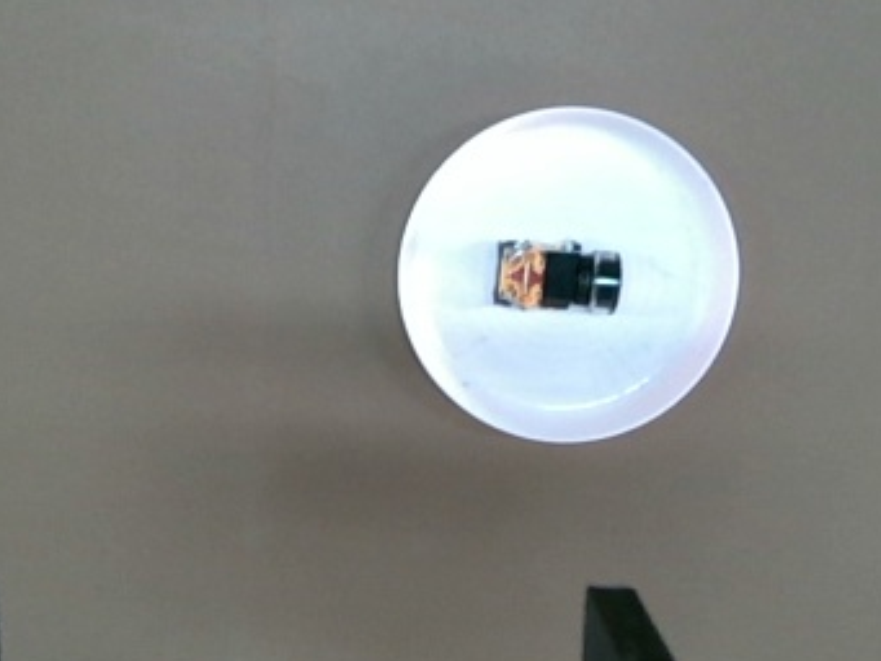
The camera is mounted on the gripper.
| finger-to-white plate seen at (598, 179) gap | 424 mm. |
